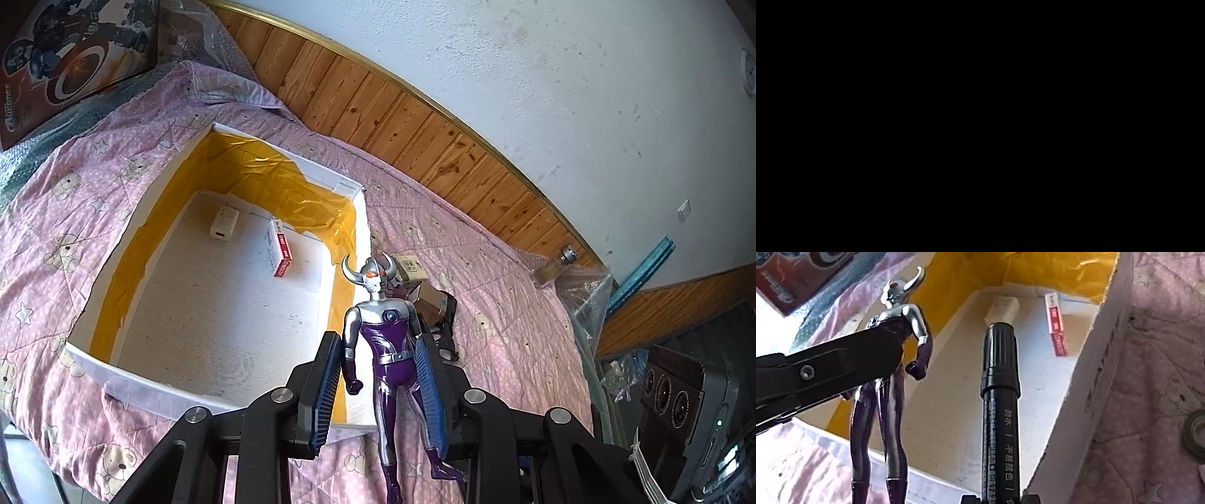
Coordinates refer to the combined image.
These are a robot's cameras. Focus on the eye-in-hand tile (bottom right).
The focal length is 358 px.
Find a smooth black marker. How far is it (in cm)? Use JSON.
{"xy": [999, 459], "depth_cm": 12.5}
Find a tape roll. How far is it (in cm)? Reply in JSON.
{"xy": [1199, 434], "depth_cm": 28.2}
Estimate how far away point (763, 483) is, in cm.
41.9
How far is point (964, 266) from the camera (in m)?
0.45
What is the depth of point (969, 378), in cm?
40.8
